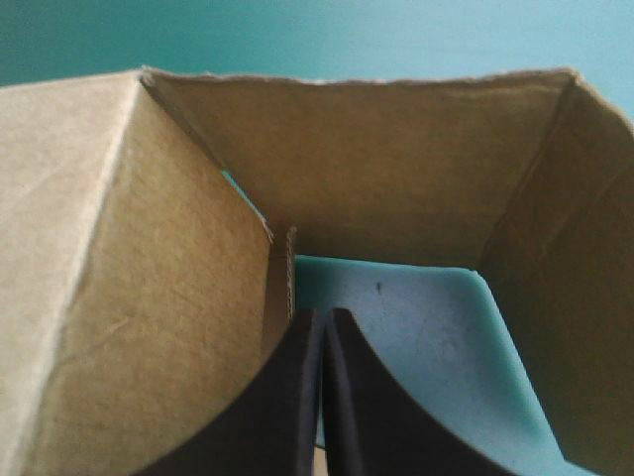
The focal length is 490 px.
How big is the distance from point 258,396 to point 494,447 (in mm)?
224

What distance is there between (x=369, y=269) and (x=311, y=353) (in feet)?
0.649

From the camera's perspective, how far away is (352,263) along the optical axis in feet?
0.961

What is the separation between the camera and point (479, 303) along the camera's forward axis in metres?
0.276

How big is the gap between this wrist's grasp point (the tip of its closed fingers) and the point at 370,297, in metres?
0.167

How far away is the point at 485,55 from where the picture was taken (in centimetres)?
32.6

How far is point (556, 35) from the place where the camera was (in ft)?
1.057

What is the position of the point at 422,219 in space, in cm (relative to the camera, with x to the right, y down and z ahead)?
(4.9, 0.2, 22.3)

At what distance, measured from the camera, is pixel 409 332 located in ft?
0.911

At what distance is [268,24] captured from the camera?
0.361 meters

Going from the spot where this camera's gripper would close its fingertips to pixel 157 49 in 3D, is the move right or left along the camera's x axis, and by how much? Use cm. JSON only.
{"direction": "left", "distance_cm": 11.9}

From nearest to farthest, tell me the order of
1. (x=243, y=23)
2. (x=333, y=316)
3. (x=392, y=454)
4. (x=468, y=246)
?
1. (x=392, y=454)
2. (x=333, y=316)
3. (x=468, y=246)
4. (x=243, y=23)

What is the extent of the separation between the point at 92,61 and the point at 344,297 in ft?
0.851

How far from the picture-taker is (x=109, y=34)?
0.377 meters

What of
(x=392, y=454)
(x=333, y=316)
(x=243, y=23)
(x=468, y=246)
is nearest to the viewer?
(x=392, y=454)

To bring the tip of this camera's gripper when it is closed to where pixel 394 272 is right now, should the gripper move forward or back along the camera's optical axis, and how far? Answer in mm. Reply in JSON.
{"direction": "forward", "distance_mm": 166}

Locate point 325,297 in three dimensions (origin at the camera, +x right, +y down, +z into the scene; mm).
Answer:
(6, 49, 290)

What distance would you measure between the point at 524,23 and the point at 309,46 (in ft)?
0.477

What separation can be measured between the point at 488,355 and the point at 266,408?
22.3 centimetres

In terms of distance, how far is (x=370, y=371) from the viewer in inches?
3.51

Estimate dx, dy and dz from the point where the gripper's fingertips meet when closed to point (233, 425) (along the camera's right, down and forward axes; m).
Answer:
(-0.013, -0.002, -0.052)

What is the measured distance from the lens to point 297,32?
0.355 metres

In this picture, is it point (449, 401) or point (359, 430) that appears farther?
point (449, 401)

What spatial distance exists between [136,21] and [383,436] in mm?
387

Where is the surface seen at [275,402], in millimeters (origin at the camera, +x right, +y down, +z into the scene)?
(-6, 30, 78)

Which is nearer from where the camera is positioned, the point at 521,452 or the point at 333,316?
the point at 333,316
